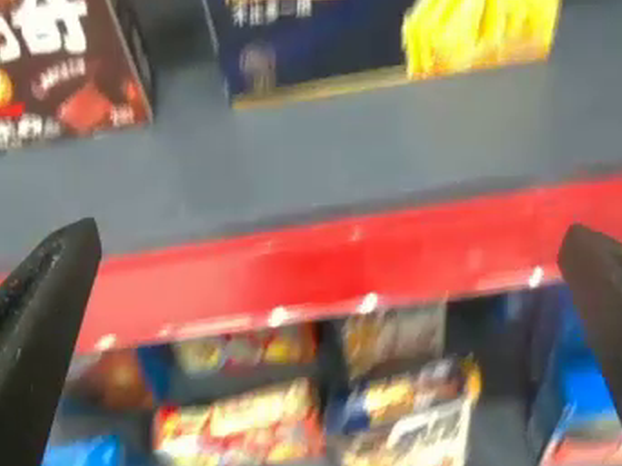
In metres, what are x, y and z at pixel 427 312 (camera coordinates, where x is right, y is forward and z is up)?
(0.105, 0.540, -0.074)

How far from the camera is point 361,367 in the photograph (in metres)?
0.567

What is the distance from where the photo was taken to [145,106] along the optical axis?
10.70 inches

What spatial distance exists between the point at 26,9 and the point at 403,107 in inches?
6.38

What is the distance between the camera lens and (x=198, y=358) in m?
0.587

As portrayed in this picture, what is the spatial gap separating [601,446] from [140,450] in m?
0.414

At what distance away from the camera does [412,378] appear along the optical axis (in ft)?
1.449

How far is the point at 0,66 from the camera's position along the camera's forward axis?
243 millimetres

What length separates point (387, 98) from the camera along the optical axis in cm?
28.3

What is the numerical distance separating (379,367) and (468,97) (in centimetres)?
35.1

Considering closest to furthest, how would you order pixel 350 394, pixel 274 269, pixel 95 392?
pixel 274 269, pixel 350 394, pixel 95 392

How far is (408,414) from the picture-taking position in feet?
1.373

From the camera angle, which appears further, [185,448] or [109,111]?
[185,448]

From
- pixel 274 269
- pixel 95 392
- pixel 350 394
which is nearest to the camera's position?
pixel 274 269

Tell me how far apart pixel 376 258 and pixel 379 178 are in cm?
3.5

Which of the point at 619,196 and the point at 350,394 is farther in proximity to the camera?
the point at 350,394

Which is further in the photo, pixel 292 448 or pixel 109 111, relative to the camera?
pixel 292 448

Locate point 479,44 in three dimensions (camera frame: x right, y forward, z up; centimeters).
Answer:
(7.7, 28.3, 8.6)

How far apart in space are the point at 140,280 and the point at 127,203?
37 millimetres

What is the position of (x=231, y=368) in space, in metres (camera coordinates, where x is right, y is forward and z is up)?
(-0.082, 0.595, -0.140)

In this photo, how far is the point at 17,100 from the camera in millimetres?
256

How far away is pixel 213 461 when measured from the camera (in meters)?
0.517

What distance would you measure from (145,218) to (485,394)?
44.0 centimetres
